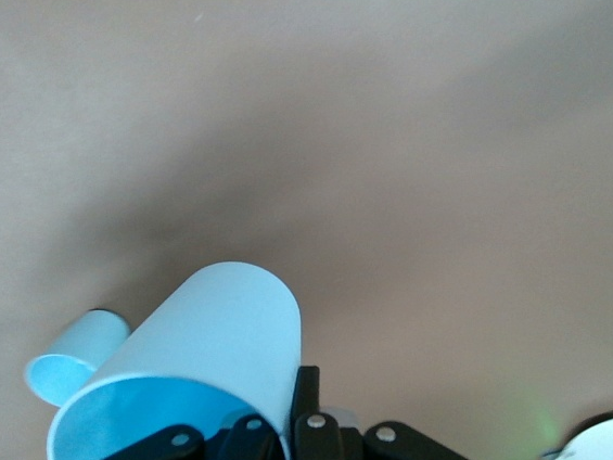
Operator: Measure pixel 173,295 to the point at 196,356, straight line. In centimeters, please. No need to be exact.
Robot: Around 5 centimeters
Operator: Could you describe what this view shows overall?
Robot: Two light blue, cup-like objects, one bigger than the other, appear at the lower left against a plain greyish-beige surface with soft shadows. Black gripper parts with visible screws reach in from the bottom edge, and part of a pale, dark-edged object shows in the lower right corner.
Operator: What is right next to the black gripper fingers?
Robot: The larger light blue cup
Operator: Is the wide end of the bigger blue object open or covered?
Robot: Open
